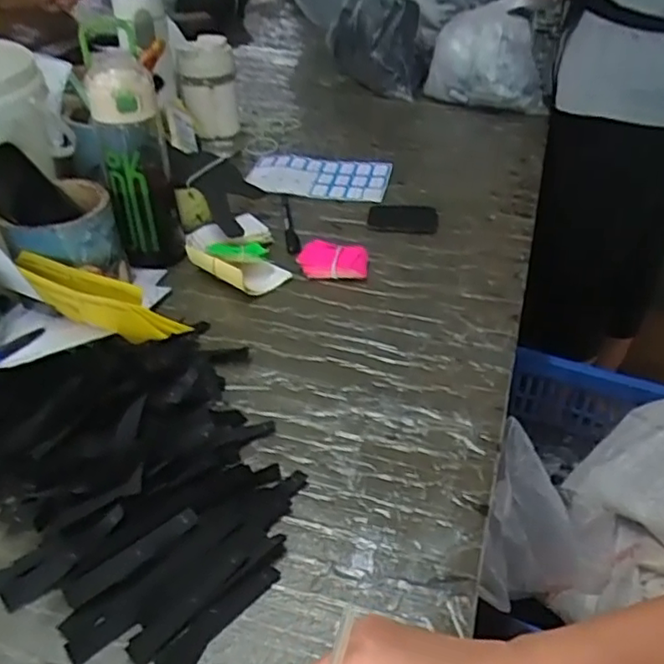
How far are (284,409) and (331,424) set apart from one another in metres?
0.044

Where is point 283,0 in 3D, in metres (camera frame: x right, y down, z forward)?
(-0.117, -0.799, 1.578)

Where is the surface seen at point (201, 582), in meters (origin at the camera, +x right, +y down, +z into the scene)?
(-0.084, 0.162, 0.419)

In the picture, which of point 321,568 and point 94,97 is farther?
point 94,97

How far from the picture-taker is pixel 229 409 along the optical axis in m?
0.559

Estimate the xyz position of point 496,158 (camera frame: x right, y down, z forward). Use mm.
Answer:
(250, -262, 981)

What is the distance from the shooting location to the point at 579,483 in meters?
0.735

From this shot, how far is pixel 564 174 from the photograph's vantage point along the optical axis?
1130 mm

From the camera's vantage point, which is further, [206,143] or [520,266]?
[206,143]

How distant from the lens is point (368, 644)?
307 millimetres

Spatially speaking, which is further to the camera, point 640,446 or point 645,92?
point 645,92

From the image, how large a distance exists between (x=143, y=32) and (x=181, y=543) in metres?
0.594

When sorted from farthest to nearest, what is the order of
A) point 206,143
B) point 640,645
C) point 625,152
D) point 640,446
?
point 625,152, point 206,143, point 640,446, point 640,645

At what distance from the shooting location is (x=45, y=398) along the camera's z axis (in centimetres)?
51.3

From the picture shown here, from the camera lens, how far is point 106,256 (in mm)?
656

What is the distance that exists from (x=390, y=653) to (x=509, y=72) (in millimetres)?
985

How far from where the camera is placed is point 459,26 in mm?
1052

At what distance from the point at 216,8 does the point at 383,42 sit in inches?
23.56

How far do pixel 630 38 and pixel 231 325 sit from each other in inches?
29.42

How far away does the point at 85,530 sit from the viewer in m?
0.443

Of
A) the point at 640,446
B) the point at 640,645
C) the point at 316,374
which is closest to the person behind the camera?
the point at 640,645

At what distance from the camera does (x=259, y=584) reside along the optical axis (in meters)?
0.427

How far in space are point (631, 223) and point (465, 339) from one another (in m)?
0.838
